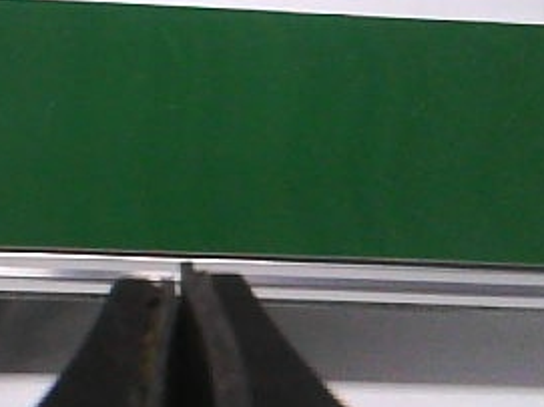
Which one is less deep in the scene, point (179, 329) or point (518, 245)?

point (179, 329)

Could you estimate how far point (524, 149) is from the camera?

41.4 centimeters

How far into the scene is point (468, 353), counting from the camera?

42.9 centimeters

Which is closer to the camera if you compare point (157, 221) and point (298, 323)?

point (157, 221)

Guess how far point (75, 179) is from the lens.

36.5 centimeters

